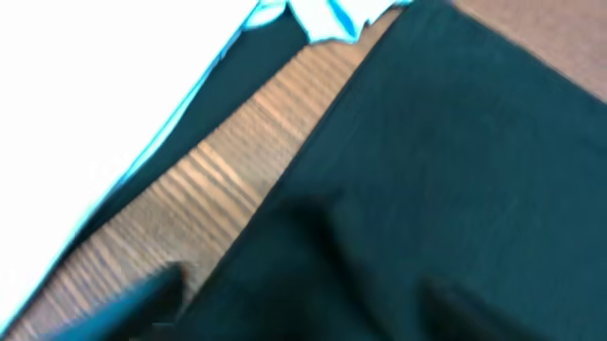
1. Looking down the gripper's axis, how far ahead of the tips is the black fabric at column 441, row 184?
0.095 metres.
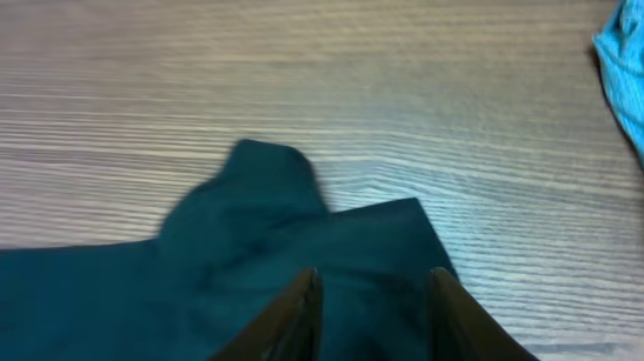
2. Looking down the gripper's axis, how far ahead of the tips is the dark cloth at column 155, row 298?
0.104 metres.
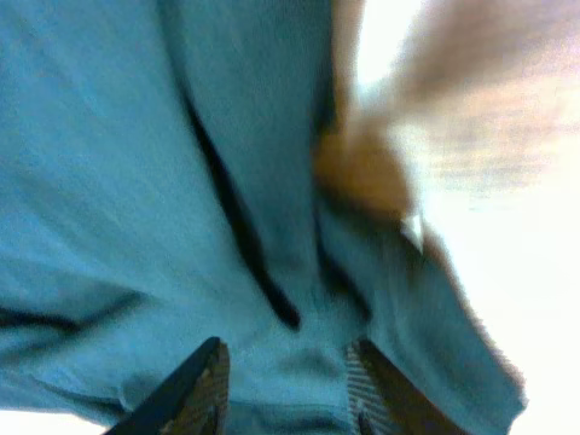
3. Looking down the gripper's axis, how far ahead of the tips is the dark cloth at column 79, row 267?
0.085 metres.
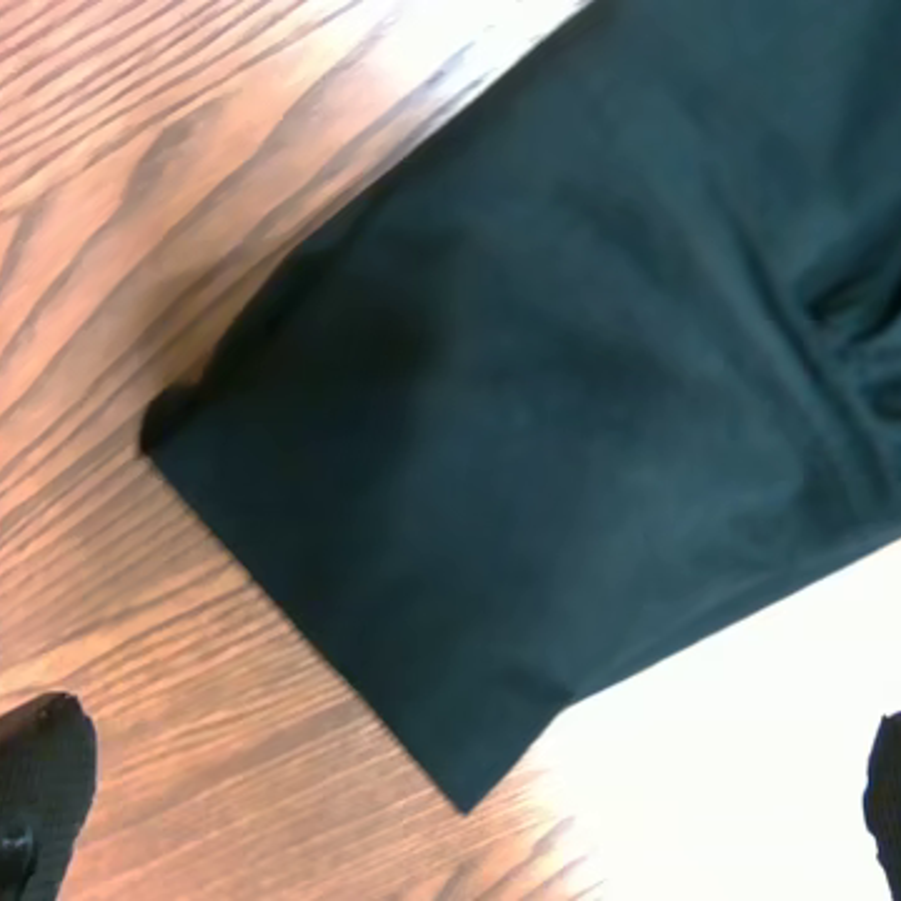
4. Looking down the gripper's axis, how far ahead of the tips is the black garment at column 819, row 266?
0.178 metres.
